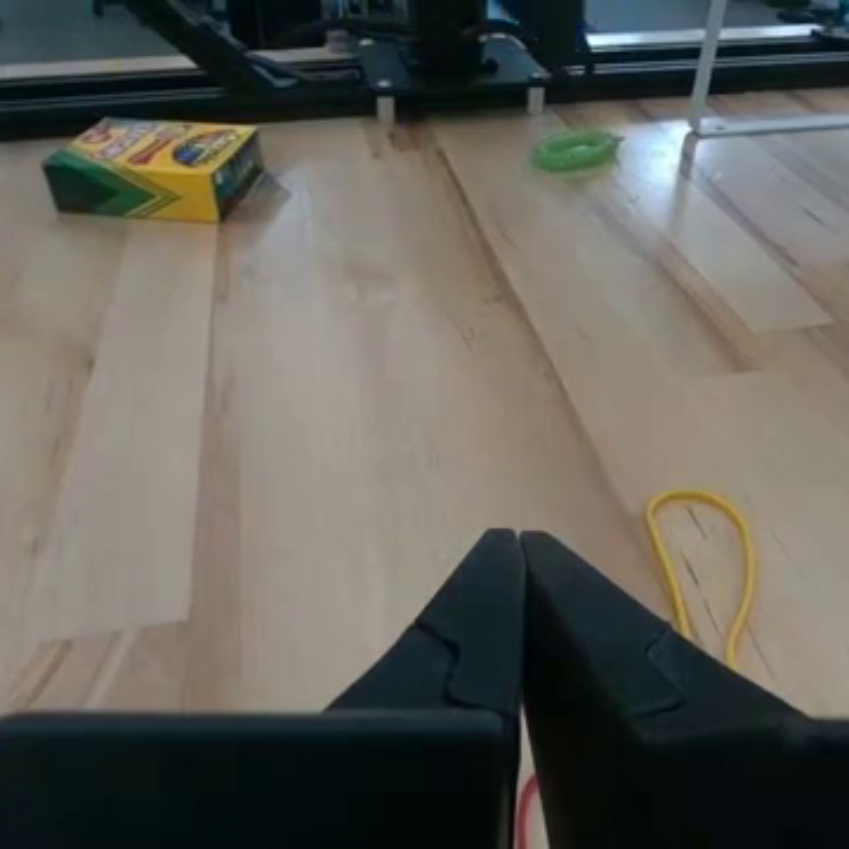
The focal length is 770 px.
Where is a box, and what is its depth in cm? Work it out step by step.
Pixel: (145, 168)
Opposite edges: (46, 164), (258, 175)
Apparent size = √((258 − 46)² + (175 − 164)²) = 212 px
Physical size ≈ 11.1 cm
Depth = focal length × physical size / apparent size = 770 × 11.1 / 212 = 40.3 cm
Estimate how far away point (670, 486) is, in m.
0.260
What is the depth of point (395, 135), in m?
0.512
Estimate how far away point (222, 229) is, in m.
0.405
